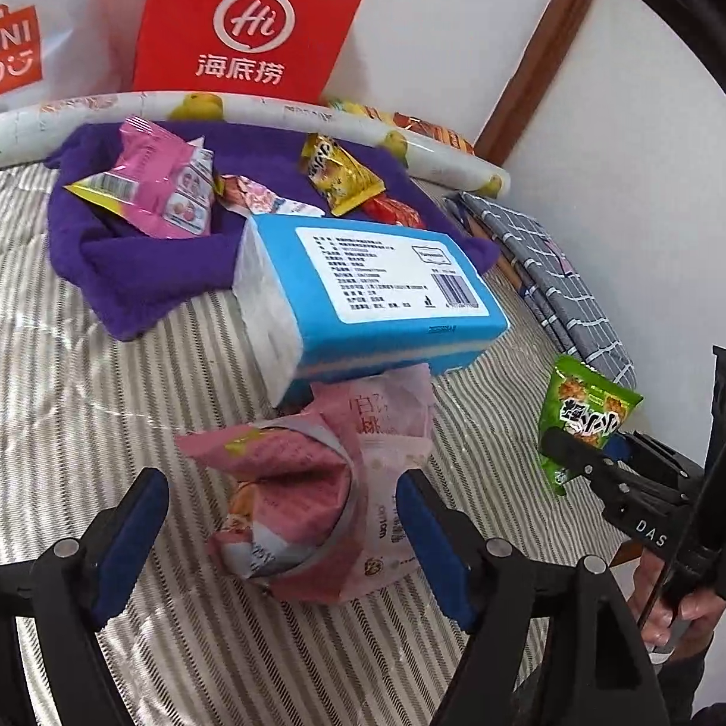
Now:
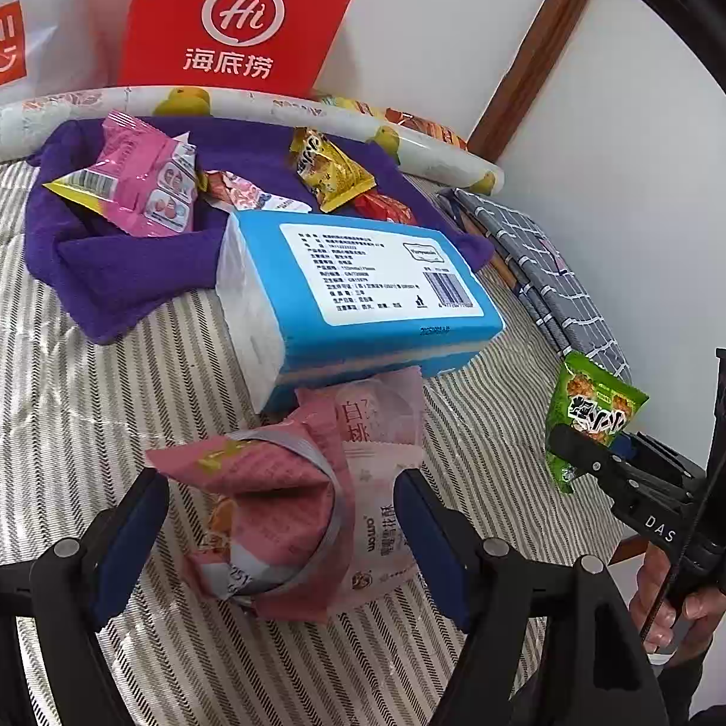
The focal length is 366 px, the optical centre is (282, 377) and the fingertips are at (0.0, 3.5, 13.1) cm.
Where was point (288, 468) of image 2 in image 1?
[309, 452]
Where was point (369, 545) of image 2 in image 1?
[380, 531]
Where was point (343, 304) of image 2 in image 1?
[356, 303]
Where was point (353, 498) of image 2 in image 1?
[366, 485]
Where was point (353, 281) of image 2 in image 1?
[365, 282]
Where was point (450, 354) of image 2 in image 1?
[457, 353]
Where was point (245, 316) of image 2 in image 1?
[263, 314]
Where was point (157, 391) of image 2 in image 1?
[178, 386]
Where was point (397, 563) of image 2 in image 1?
[407, 552]
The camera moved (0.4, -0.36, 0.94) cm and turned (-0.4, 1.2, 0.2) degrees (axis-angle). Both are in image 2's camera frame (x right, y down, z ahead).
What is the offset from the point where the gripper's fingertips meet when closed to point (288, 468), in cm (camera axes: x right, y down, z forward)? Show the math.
In image 1: (309, 452)
Lens distortion: small
With the camera's turn undone = (309, 452) rotated by (0.4, -1.2, -0.2) degrees = (302, 449)
Shift in y = 449 − 468 = -19 px
Pixels from centre = 449 − 377 = 72 px
Depth = (focal length × move down − pixels from centre × move ahead) / shift = (366 × (-0.36) − 72 × 0.94) / (-19) = (-131.76 − 67.68) / (-19) = -199.44 / (-19) = 10.5 cm
Right of the camera = (x − centre x) × depth / focal length = (288 − 282) × 10.5 / 366 = 0.2 cm
Down from the camera = (y − centre y) × depth / focal length = (468 − 377) × 10.5 / 366 = 2.6 cm
Offset = (right, down, depth) − fingertips = (0.2, 2.6, 10.5) − (0.0, 3.5, 13.1) = (0.2, -0.9, -2.6) cm
Between the fingers? maybe
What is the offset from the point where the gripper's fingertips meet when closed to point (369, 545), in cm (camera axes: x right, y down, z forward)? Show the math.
In image 1: (380, 531)
Lens distortion: too large to triangulate
Estimated depth ≈ 13.5 cm
Right of the camera ≈ 3.5 cm
Down from the camera ≈ 6.8 cm
Offset = (right, down, depth) − fingertips = (3.5, 6.8, 13.5) − (0.0, 3.5, 13.1) = (3.5, 3.3, 0.4) cm
Between the fingers? no
